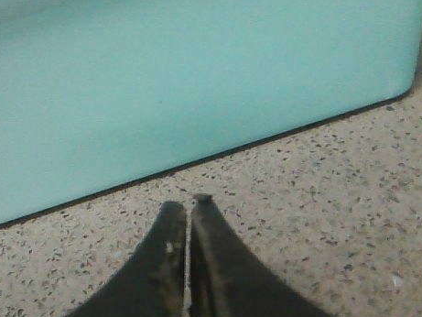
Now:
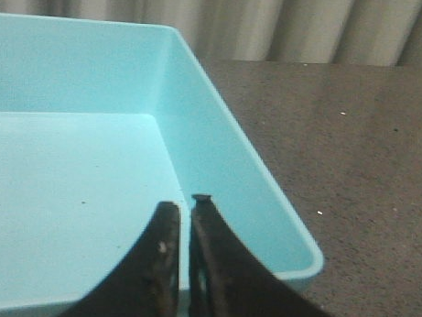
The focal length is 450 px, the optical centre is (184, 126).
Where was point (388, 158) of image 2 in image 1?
out of view
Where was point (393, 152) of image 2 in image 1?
out of view
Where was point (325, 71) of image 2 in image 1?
out of view
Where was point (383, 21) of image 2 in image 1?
out of view
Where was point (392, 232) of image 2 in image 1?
out of view
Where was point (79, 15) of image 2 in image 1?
out of view
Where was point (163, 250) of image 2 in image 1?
on the gripper
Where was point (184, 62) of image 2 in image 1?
out of view
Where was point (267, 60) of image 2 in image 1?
out of view
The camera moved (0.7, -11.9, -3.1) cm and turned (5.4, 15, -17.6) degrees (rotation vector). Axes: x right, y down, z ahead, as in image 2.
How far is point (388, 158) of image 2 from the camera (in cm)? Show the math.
In image 1: out of view, so can't triangulate
Depth by eye ~ 51.5 cm
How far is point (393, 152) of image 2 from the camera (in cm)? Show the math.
In image 1: out of view, so can't triangulate
Depth by eye ~ 53.2 cm
